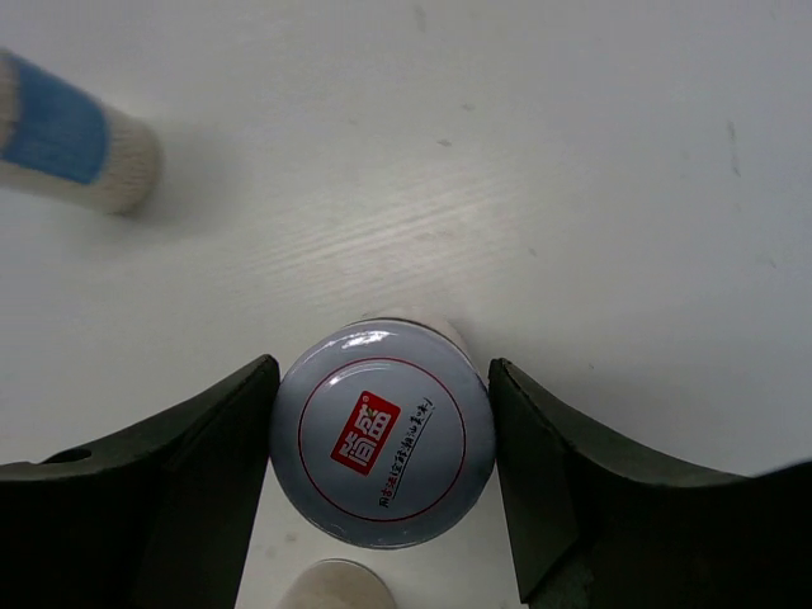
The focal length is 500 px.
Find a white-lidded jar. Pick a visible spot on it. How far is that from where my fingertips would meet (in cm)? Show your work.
Where the fingertips would meet: at (385, 367), depth ≈ 14.9 cm
White-lidded jar: at (71, 149), depth ≈ 22.6 cm
Ahead = object depth - fingertip depth = 22.6 - 14.9 = 7.7 cm
Right of the fingertips ≈ -14.8 cm
Down from the fingertips ≈ -9.2 cm
Distance = sqrt(ahead^2 + right^2 + down^2) = sqrt(7.7^2 + (-14.8)^2 + (-9.2)^2) = 19.1 cm
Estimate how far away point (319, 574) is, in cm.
26.9
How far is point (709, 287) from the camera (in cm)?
24.6
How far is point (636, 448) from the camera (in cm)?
8.0
